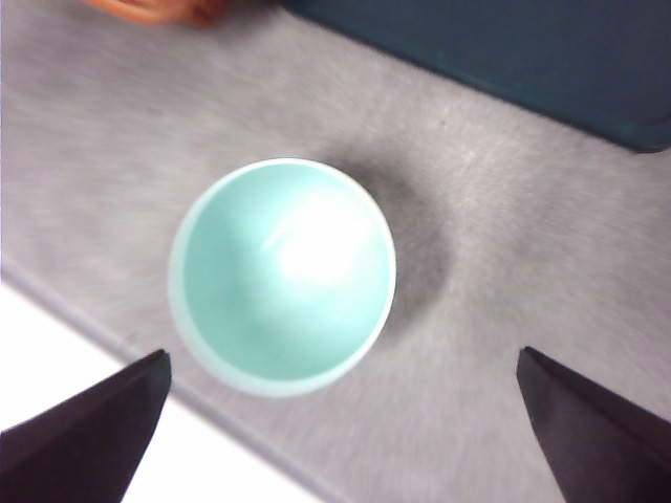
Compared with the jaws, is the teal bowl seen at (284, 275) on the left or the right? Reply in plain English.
To line up with the teal bowl seen at (284, 275), the gripper must shift left.
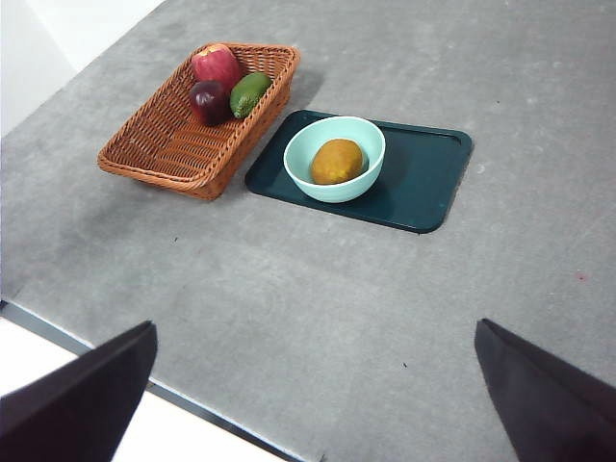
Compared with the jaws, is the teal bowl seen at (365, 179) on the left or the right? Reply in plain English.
To line up with the teal bowl seen at (365, 179), the gripper must shift right.
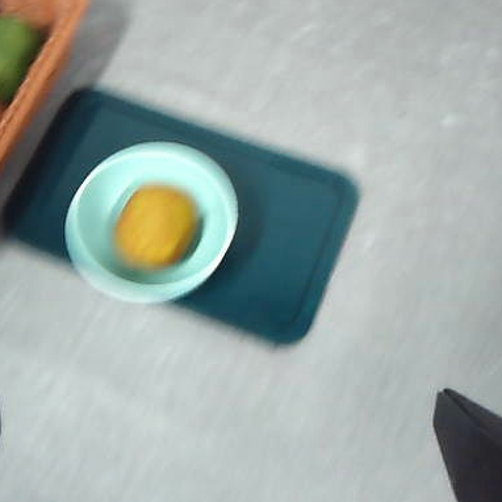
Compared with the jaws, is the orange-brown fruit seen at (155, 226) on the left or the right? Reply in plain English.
To line up with the orange-brown fruit seen at (155, 226), the gripper must shift left.
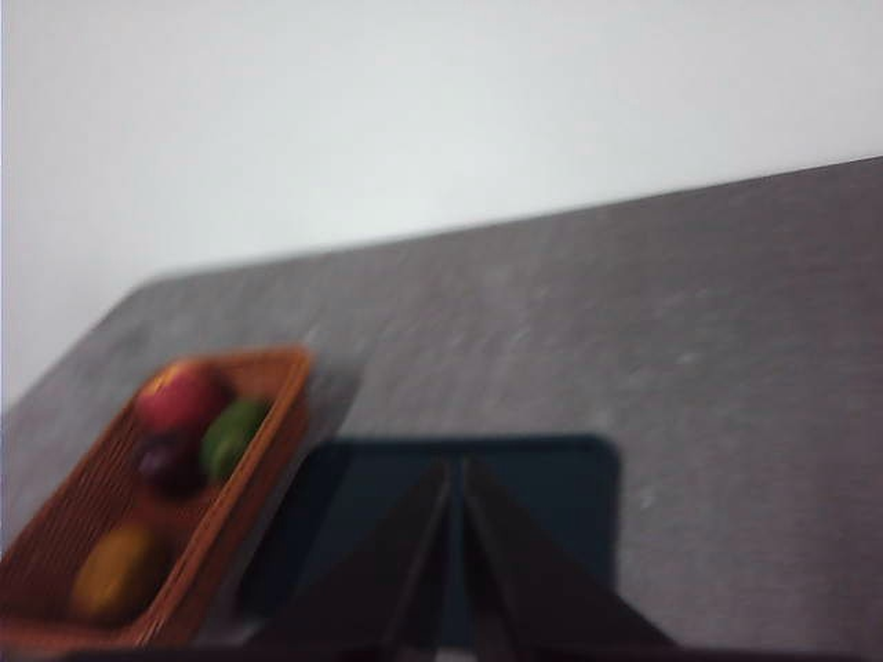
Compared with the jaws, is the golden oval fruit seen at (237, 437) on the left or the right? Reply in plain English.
To line up with the golden oval fruit seen at (237, 437), the gripper must shift left.
